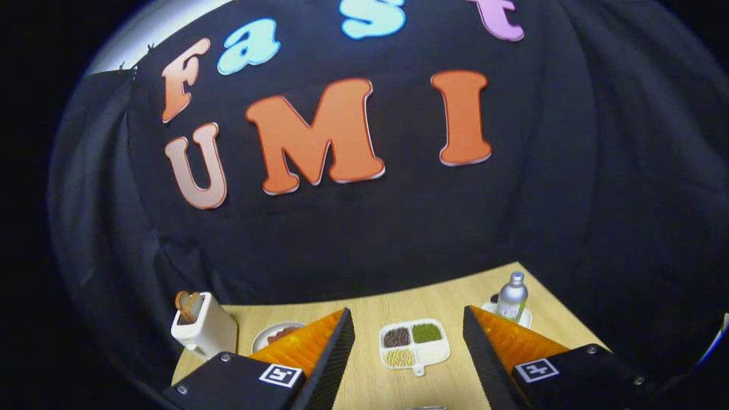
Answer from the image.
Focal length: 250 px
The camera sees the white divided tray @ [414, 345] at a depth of 45.9 centimetres.
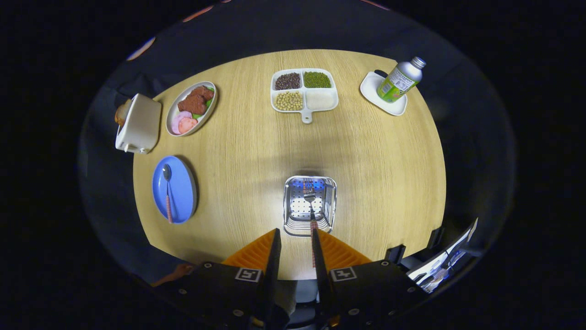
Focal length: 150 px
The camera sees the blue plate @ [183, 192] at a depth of 31.2 centimetres.
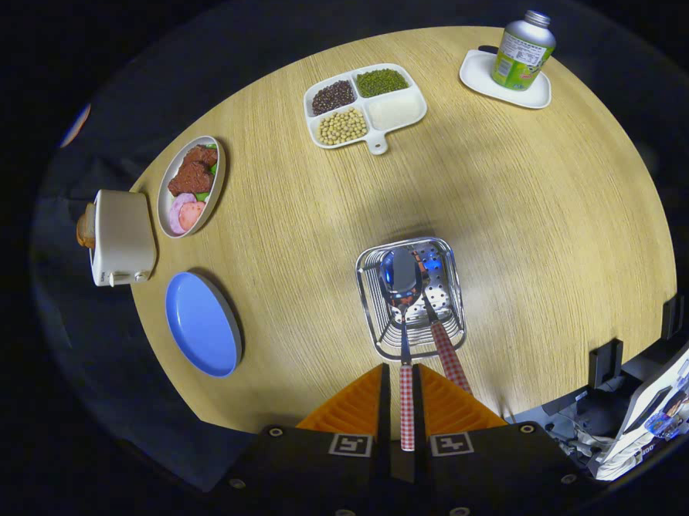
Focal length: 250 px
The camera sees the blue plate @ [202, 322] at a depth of 38.3 centimetres.
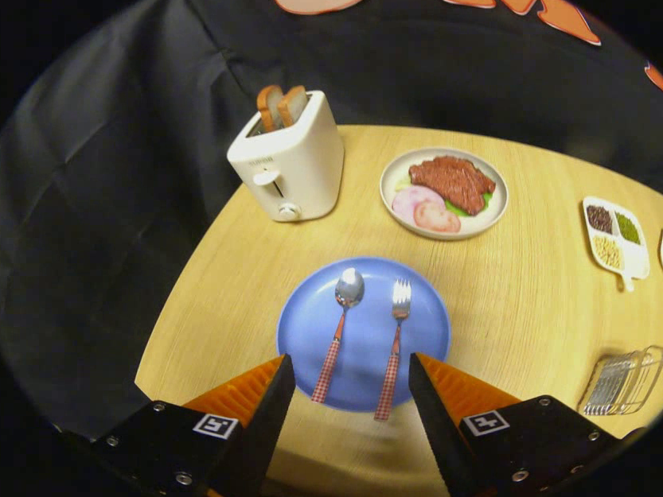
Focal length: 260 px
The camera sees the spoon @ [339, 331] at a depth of 29.3 centimetres.
